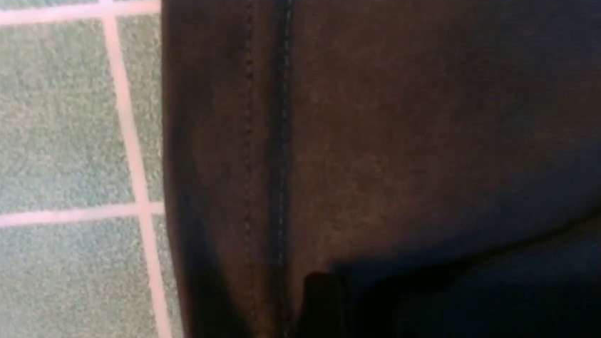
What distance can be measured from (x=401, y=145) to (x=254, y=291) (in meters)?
0.041

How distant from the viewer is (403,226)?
0.123 metres

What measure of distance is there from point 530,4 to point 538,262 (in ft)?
0.155

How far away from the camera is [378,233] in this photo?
124mm

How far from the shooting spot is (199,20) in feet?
0.365

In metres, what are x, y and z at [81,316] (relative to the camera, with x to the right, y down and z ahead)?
(-0.047, 0.031, 0.135)

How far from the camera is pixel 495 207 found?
12.2cm

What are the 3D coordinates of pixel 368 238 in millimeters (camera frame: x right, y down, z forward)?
(13, 13, 124)

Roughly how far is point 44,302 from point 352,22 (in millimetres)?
86

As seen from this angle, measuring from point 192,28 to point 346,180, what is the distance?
3.9 centimetres

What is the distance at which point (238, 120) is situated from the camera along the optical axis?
4.58 inches

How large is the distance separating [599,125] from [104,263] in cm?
9.7

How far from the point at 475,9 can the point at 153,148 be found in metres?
0.063

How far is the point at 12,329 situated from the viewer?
136mm

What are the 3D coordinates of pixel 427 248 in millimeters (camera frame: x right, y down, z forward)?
(24, 15, 125)

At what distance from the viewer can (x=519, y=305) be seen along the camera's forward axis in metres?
0.123

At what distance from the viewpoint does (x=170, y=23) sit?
111mm

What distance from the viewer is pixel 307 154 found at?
0.119 metres
